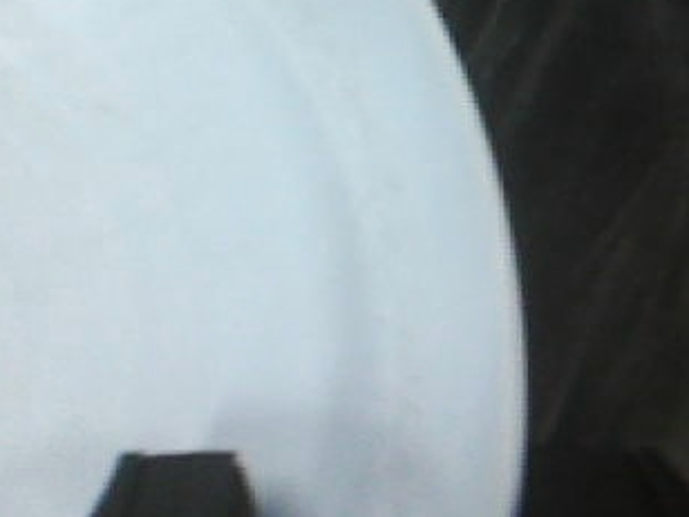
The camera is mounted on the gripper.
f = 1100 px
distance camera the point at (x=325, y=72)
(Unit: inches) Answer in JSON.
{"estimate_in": 5.2}

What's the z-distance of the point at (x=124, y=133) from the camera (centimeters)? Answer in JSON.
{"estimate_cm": 13.9}

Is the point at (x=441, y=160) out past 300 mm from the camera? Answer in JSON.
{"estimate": false}

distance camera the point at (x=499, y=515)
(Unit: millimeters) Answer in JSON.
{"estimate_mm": 117}

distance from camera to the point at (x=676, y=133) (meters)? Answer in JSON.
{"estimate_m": 0.145}

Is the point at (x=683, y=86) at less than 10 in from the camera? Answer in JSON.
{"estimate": true}

